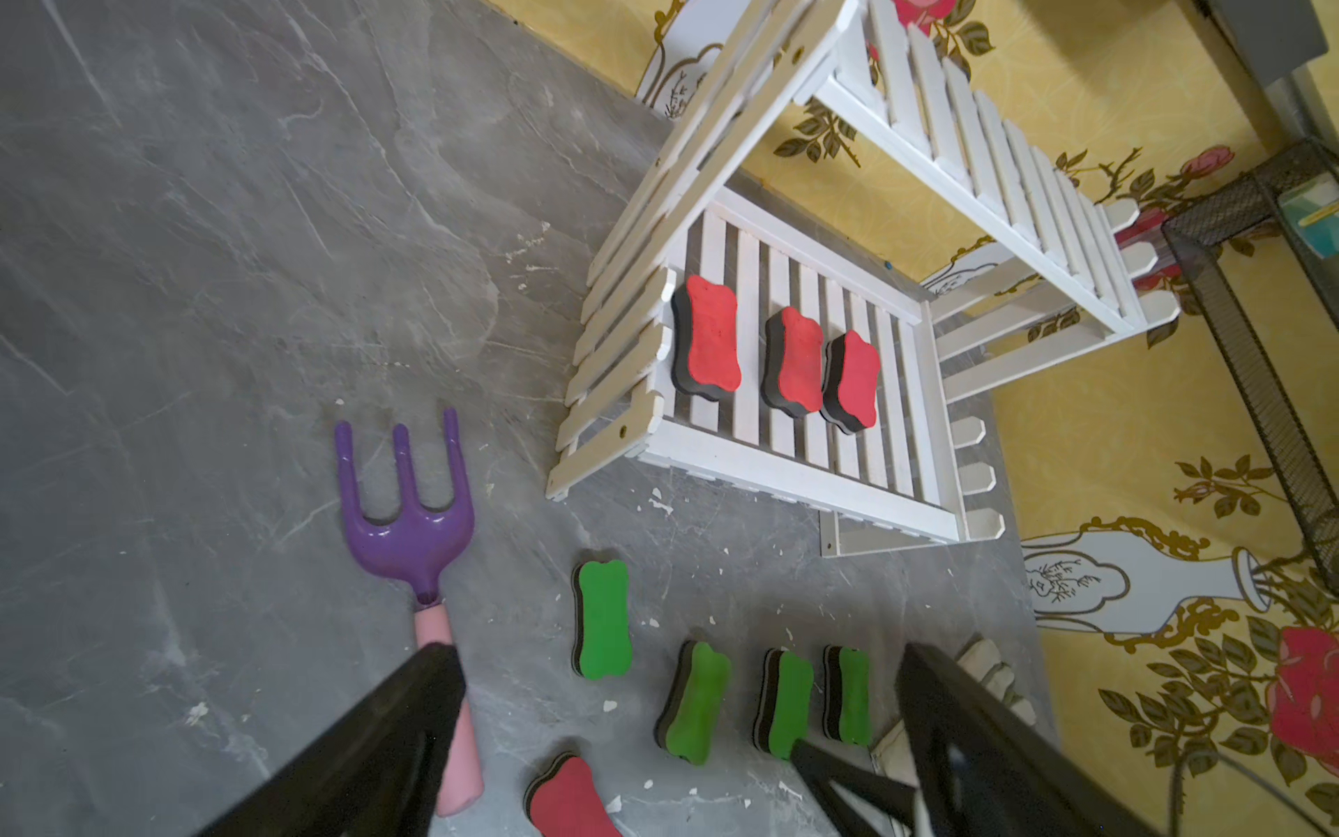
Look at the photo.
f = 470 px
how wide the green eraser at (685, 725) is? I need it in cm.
3.9

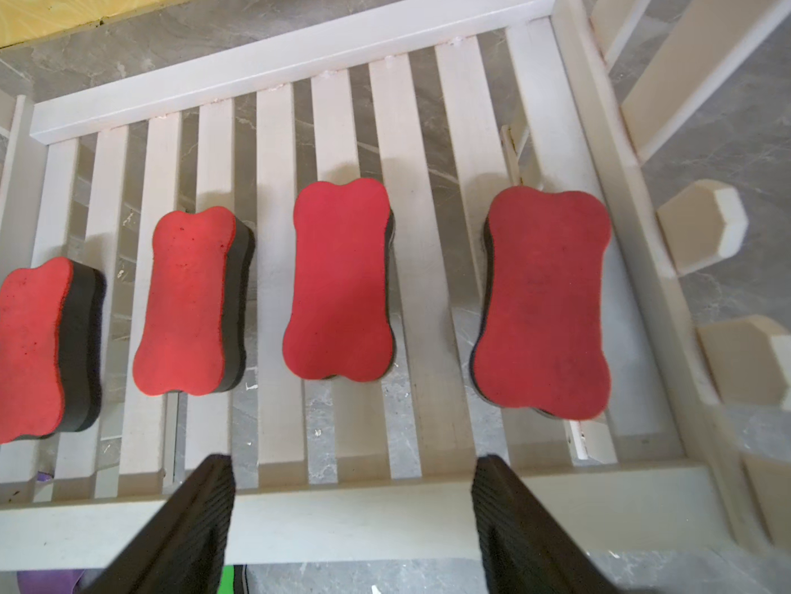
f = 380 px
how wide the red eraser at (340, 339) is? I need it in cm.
3.4

